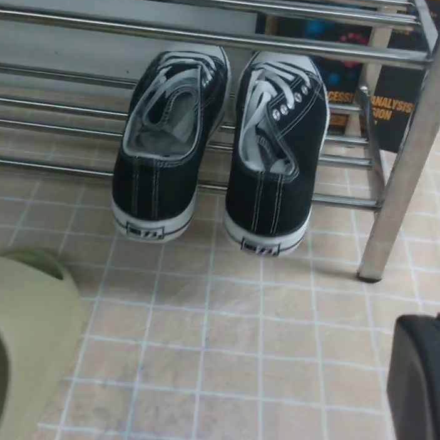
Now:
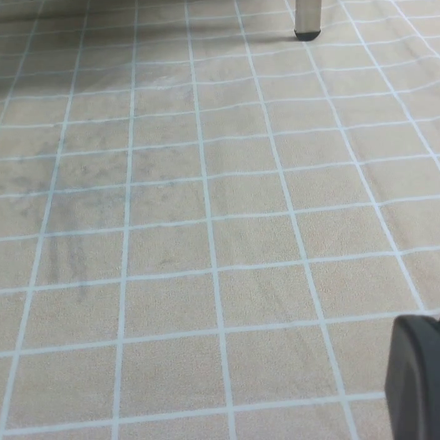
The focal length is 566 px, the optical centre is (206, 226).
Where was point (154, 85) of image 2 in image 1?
[226, 310]
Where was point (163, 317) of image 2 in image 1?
out of view
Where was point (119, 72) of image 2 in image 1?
[196, 284]
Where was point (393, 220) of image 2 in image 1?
out of view
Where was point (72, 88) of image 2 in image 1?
[153, 299]
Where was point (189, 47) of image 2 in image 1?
[261, 266]
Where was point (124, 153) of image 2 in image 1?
[192, 397]
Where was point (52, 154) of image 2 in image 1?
[130, 383]
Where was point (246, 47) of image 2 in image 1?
[311, 278]
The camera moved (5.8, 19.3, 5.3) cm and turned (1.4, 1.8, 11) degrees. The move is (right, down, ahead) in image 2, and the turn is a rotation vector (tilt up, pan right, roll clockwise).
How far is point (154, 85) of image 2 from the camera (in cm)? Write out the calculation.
In image 1: (226, 310)
Lens distortion: small
With the camera's turn undone = (226, 310) rotated by (-1.4, -1.8, -11) degrees = (225, 320)
Shift in y = 320 - 85 = 235 px
Pixels from centre = 320 - 226 = 94 px
Depth = (focal length · move down - pixels from centre · move ahead) / shift = (566 · 19.3 - 94 · 5.3) / 235 = (10923.8 - 498.2) / 235 = 10425.6 / 235 = 44.4 cm
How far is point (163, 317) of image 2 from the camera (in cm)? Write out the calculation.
In image 1: out of view, so can't triangulate
Estimated depth ≈ 28.1 cm
